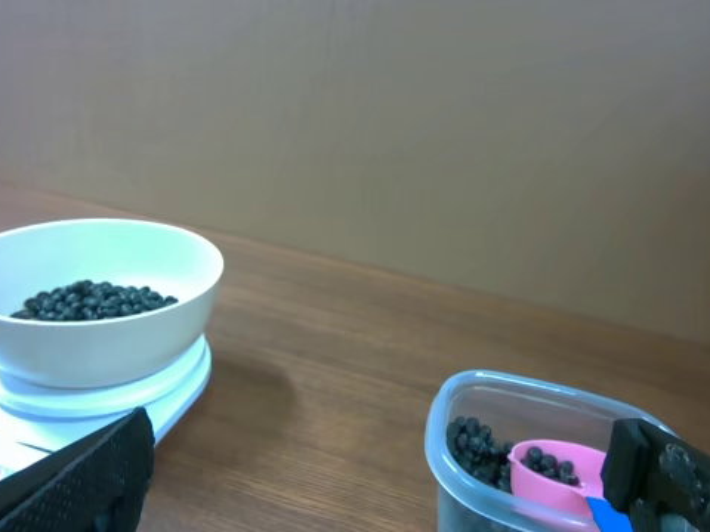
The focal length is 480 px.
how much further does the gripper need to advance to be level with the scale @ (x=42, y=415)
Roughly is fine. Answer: 16 cm
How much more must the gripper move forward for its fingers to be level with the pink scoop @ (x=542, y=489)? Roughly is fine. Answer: 12 cm
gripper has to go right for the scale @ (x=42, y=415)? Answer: no
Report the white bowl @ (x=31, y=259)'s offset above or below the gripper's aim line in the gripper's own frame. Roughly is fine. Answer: down 8 cm
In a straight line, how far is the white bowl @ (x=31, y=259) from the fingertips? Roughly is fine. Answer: 39 cm
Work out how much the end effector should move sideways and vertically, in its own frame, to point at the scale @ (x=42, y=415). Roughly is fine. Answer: left 22 cm, down 14 cm
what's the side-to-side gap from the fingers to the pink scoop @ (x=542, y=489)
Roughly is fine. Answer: right 9 cm
